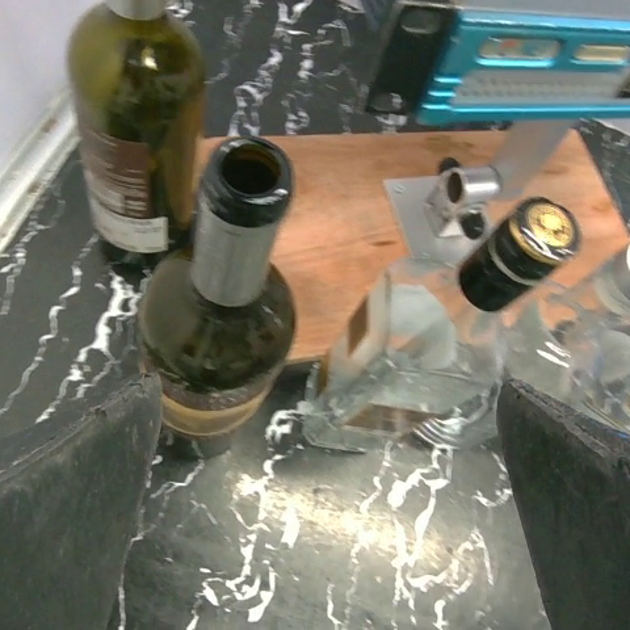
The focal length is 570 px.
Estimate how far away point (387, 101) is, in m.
0.201
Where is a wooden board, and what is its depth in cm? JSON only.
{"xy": [340, 242], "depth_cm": 50.6}
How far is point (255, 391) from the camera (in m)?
0.278
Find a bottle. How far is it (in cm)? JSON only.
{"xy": [135, 59], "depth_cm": 28.4}
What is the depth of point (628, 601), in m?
0.084
